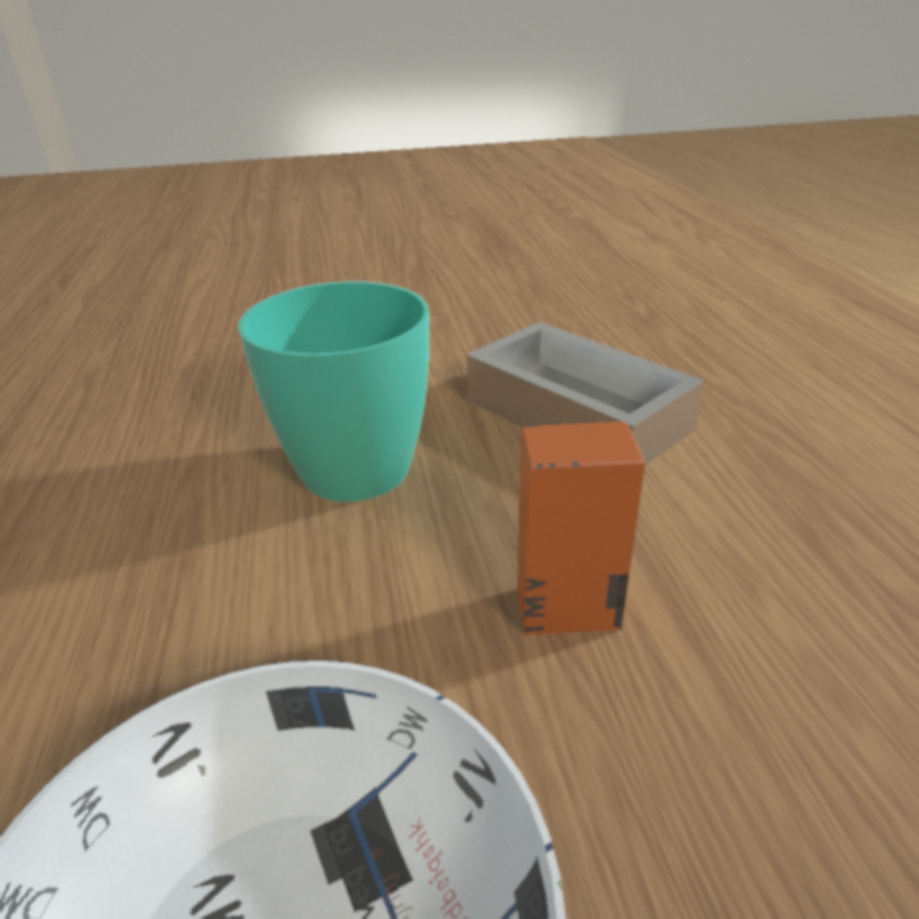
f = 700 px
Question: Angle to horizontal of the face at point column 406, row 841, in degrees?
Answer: 32°.

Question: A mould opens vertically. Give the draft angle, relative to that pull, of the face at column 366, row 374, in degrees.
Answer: 3°.

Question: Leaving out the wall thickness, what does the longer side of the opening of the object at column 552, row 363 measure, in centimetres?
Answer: 10.1 cm.

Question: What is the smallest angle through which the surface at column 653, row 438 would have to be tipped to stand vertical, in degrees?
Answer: 0°.

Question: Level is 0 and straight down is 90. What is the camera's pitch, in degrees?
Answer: 34°.

